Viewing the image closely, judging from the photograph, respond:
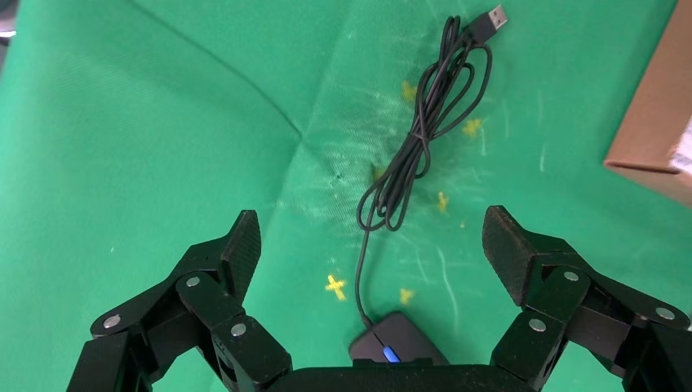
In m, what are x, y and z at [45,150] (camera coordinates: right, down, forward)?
(-0.169, -0.027, 0.196)

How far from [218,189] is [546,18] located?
0.26 metres

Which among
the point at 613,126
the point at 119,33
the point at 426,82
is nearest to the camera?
the point at 119,33

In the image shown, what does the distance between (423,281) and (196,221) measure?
6.82 inches

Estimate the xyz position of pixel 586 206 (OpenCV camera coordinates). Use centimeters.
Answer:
(20.6, 0.5, 30.6)

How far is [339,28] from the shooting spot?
0.22 metres

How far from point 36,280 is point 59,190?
0.190ft

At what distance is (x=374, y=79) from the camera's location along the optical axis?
0.23 metres

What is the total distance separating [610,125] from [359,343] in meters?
0.27

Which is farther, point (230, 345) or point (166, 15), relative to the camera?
point (166, 15)

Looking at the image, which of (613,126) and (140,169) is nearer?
(140,169)

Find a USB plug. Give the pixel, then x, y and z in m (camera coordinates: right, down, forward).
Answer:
(497, 17), at (0.101, -0.124, 0.239)

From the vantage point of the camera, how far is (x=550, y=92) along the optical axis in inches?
10.63

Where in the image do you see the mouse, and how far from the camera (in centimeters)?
(397, 349), 27.9 centimeters

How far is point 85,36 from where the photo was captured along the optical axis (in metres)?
0.19

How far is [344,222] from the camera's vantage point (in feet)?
0.82

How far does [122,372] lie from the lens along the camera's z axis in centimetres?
7.4

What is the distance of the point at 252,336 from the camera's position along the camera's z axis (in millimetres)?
79

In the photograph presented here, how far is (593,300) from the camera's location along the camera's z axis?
0.324ft
